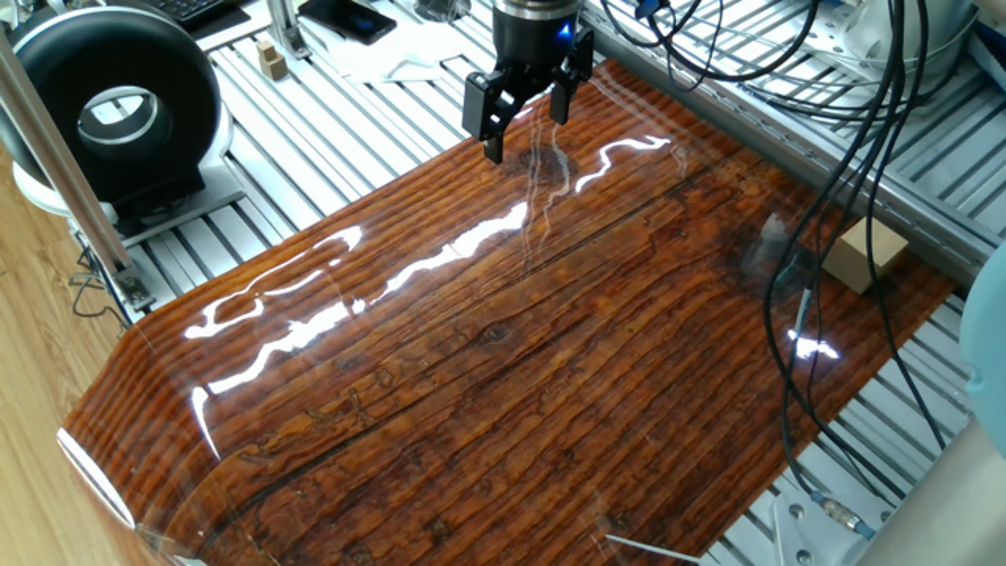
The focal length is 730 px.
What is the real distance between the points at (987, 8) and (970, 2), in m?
0.013
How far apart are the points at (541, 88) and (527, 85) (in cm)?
3.5
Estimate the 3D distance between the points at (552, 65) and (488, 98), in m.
0.074
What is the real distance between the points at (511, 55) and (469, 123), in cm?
7.6
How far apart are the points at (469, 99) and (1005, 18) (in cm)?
41.0
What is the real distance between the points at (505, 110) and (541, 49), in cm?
7.2
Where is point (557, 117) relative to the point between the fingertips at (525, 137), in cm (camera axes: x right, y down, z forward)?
3.3, -2.4, 1.4
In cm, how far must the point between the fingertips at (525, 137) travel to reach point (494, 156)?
5.0
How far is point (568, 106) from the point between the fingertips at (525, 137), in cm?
5.3
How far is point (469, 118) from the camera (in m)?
0.676
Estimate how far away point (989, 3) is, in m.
0.358
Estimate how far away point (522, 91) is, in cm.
66.4
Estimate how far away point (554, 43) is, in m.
0.620
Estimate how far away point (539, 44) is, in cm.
61.7
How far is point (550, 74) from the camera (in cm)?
68.7
